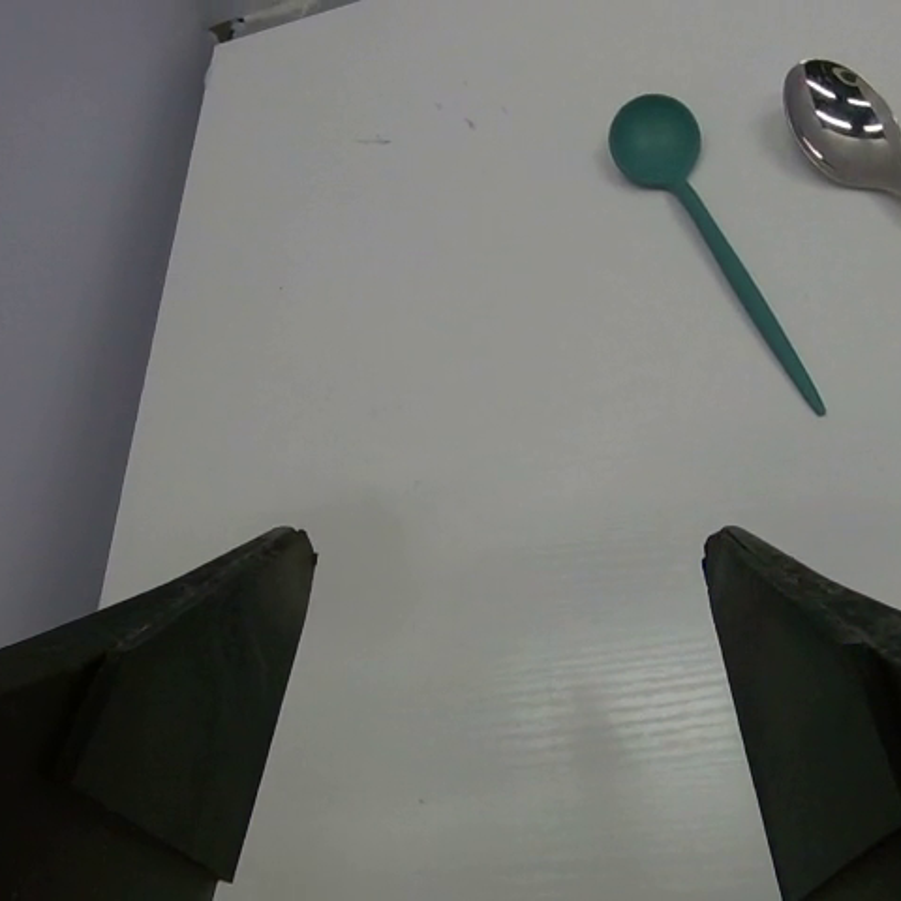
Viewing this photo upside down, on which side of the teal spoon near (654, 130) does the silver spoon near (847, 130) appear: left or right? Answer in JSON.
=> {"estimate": "left"}
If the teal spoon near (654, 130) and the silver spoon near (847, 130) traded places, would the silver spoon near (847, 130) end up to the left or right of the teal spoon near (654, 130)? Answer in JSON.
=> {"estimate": "left"}
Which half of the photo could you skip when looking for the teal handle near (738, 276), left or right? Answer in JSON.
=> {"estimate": "left"}
